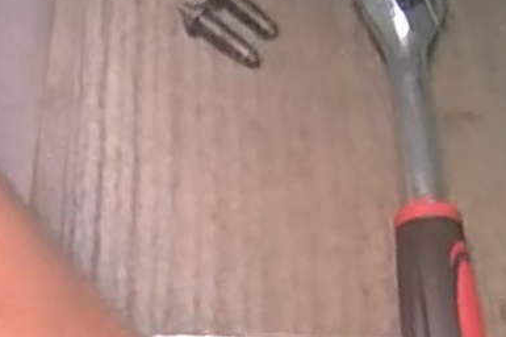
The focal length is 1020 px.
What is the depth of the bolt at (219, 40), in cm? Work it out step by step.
Edges: (179, 7), (257, 68)
Real span ~ 4.1 cm
Apparent span = sqrt((257 - 179)**2 + (68 - 7)**2) = 99 px
Distance = focal length * real span / apparent span = 1020 * 4.1 / 99 = 42.2 cm
